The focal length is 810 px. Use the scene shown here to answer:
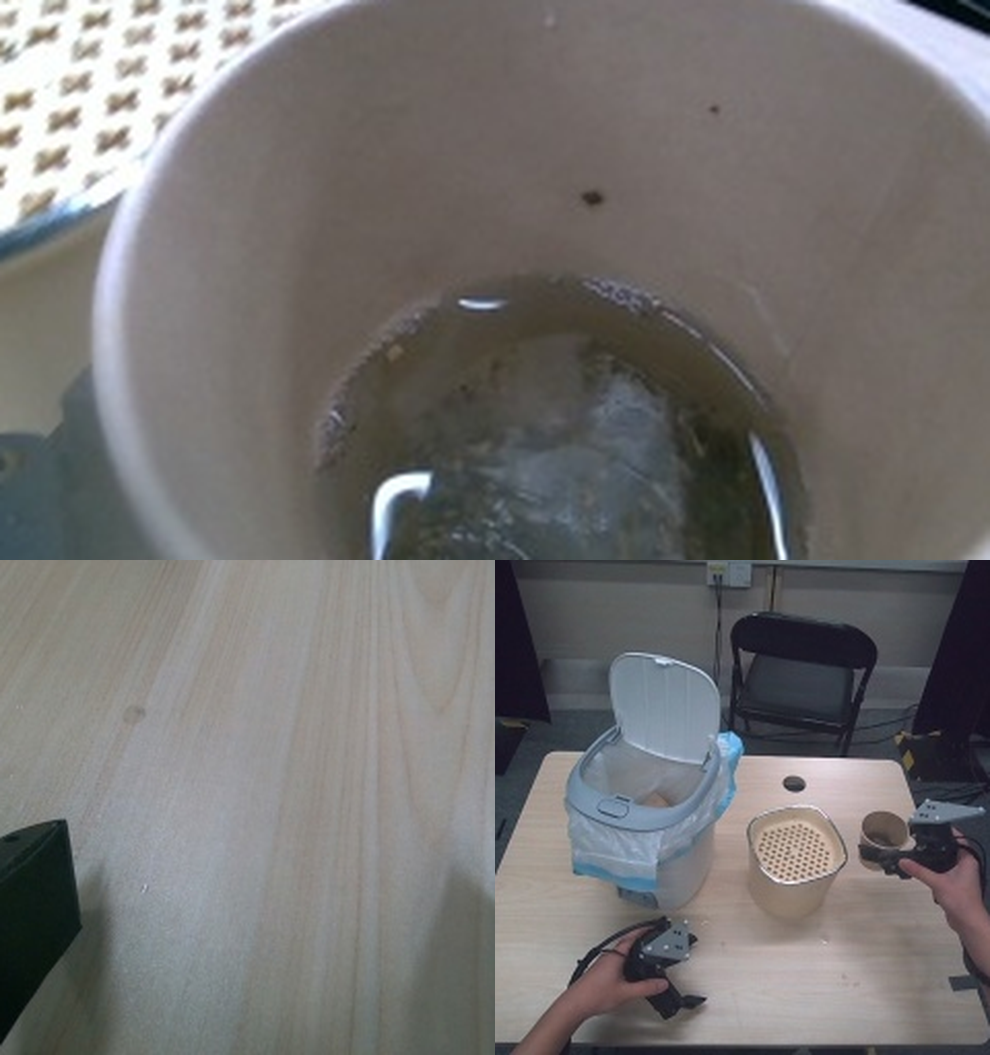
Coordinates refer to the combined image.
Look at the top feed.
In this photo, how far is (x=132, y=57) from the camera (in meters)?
0.164

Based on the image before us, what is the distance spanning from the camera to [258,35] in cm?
17.0

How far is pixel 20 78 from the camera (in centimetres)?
15.8

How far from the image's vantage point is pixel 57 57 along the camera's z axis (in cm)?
16.3

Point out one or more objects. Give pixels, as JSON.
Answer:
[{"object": "cup", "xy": [605, 316]}]

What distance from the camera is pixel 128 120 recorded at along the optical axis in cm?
15.1
